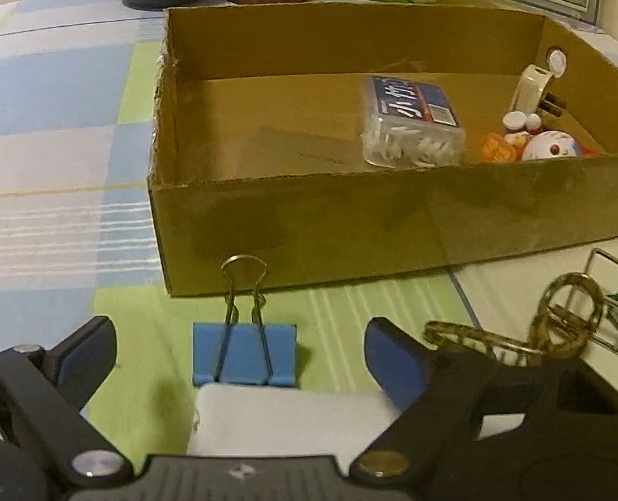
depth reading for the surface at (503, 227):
228 mm
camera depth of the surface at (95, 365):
117 mm
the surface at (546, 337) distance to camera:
191 mm
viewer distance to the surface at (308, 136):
314 mm
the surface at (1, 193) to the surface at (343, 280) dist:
208 mm
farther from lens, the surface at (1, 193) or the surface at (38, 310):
The surface at (1, 193)
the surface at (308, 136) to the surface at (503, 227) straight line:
145 mm
